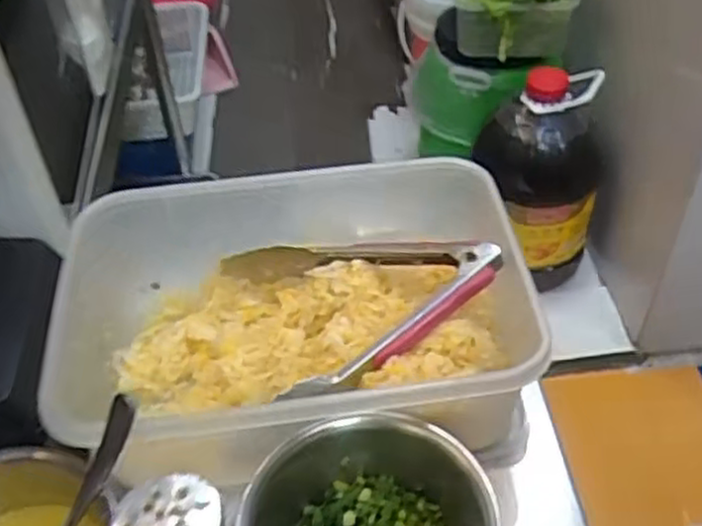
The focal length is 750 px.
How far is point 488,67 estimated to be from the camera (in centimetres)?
160.5

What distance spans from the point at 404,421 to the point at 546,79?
1134 millimetres

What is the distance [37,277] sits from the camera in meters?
0.504

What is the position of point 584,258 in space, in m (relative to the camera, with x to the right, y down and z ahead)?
(0.531, -0.010, 1.698)

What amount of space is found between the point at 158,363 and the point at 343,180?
20.1 centimetres

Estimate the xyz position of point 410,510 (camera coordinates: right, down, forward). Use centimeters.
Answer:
(3.7, 15.3, 46.2)

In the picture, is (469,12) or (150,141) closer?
(469,12)

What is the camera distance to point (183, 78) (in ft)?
7.106

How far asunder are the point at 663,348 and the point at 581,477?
1.047 ft

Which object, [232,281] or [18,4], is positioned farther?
[18,4]

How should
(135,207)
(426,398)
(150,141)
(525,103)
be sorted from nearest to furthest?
(426,398)
(135,207)
(525,103)
(150,141)

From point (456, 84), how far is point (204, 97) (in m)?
1.016

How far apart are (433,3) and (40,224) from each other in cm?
123.1

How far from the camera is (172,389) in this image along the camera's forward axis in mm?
558

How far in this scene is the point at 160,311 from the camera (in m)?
0.621

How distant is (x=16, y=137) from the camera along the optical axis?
2.187 ft

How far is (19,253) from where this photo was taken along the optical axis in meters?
0.526

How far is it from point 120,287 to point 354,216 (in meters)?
0.200

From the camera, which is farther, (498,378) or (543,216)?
(543,216)

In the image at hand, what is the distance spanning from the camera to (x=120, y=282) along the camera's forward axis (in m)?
0.599

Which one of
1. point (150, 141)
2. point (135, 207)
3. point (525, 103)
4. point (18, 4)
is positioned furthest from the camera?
point (150, 141)

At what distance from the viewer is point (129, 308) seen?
61.6 centimetres

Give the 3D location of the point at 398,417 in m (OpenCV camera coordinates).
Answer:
(0.028, 0.092, 0.444)
